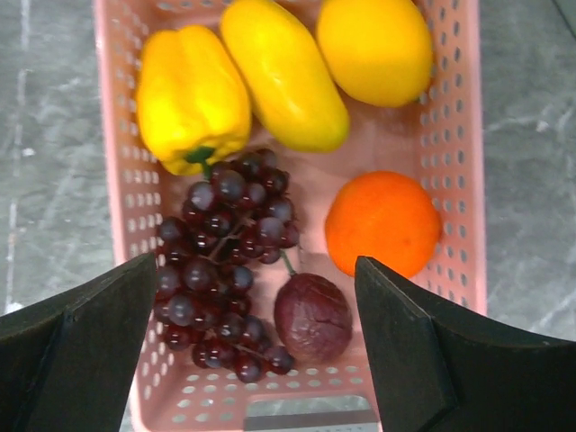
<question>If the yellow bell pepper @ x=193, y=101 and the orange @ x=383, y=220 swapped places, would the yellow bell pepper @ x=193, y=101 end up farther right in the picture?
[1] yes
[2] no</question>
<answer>[1] yes</answer>
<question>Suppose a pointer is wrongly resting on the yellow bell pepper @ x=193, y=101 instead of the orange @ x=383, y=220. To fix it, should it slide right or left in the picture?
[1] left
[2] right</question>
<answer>[2] right</answer>
